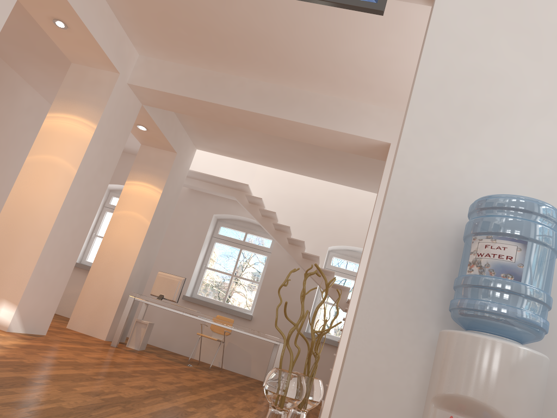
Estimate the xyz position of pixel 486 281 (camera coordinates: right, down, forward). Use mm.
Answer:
(815, 282, 1889)

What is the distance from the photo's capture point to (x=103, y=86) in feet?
18.0

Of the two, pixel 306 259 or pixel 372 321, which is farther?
pixel 306 259

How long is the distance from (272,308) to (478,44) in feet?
22.0

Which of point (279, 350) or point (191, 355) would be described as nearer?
point (279, 350)

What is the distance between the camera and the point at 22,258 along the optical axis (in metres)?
4.96

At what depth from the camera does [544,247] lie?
190 centimetres

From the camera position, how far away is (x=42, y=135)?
17.6 feet

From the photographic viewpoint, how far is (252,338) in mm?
8551

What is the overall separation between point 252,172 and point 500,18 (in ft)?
23.1

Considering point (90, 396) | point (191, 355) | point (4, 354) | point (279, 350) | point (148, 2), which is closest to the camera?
point (90, 396)

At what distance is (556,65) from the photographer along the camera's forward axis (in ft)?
8.48

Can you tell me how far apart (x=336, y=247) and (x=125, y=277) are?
12.7 ft

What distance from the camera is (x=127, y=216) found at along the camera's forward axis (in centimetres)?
740

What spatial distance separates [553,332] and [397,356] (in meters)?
0.71

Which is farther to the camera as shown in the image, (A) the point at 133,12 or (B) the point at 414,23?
(A) the point at 133,12

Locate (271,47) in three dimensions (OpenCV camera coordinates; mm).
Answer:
(-74, -1629, 4855)

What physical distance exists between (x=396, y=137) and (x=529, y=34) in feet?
8.32

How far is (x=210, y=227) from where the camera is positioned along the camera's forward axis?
931 cm

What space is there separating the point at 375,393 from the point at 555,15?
2.25 meters

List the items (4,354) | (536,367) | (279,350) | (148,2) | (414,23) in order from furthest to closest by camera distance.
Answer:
(279,350), (148,2), (414,23), (4,354), (536,367)

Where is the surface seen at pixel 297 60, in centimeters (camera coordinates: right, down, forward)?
(20, -152, 493)

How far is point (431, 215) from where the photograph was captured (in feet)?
7.89
